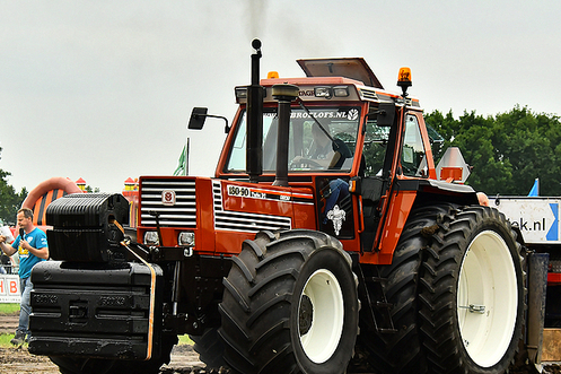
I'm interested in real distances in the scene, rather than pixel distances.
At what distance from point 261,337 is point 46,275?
1.93 m

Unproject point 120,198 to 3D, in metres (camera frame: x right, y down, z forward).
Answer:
(-1.40, 0.10, 8.21)

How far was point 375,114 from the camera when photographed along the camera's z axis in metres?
9.21

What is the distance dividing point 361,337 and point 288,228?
136 centimetres

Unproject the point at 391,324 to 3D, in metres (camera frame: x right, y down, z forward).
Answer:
(1.07, 1.33, 9.12)

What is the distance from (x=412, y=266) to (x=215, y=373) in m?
2.41

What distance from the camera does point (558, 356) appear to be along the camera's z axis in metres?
11.5

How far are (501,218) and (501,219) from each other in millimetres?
27

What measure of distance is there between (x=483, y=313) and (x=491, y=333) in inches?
9.3

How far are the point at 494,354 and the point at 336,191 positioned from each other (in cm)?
266

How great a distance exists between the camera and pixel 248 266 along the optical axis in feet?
25.4

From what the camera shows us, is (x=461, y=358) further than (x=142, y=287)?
Yes

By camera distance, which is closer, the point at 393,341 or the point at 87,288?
the point at 87,288

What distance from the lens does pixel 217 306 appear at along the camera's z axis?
8.46 m

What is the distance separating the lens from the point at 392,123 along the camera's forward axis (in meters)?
9.06

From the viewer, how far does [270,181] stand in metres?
9.49

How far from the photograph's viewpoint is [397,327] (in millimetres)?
9165

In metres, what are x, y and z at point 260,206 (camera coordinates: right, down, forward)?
(-0.19, 0.18, 8.72)

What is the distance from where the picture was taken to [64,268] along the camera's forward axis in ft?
26.1

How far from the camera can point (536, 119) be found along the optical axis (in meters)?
74.3
